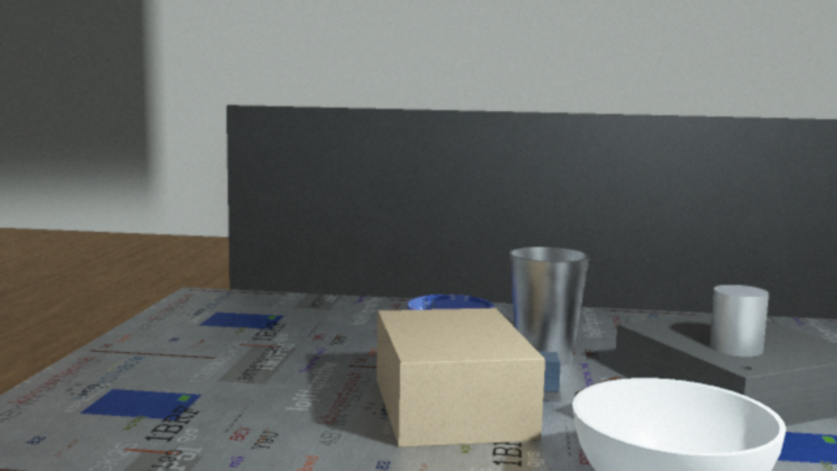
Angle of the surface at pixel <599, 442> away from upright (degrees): 9
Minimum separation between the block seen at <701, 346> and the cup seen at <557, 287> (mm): 41
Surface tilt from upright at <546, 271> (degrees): 6
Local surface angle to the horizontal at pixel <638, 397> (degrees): 77
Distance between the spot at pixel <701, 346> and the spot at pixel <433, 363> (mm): 276
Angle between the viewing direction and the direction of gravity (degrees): 80
